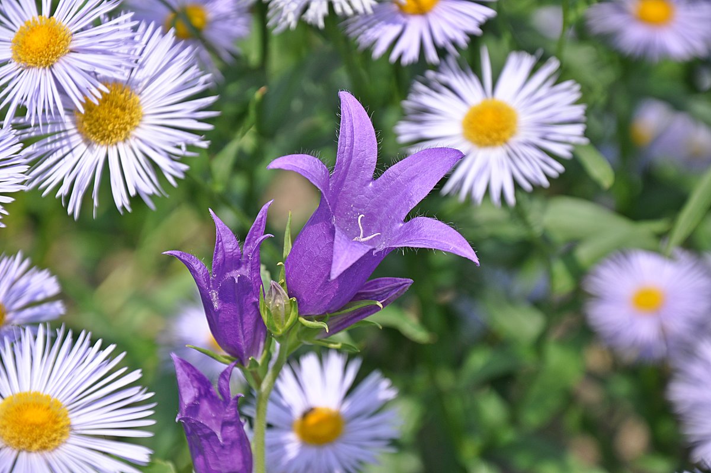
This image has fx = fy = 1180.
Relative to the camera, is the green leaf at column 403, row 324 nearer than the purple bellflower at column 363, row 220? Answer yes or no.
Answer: no
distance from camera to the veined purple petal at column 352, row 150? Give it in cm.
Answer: Roughly 22.6cm.
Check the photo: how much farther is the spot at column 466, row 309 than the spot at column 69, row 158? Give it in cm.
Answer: By about 13.2cm.
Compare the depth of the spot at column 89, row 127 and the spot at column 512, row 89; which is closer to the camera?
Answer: The spot at column 89, row 127 is nearer.
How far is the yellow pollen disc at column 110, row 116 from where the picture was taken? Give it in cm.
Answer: The yellow pollen disc at column 110, row 116 sits about 25.5cm away.
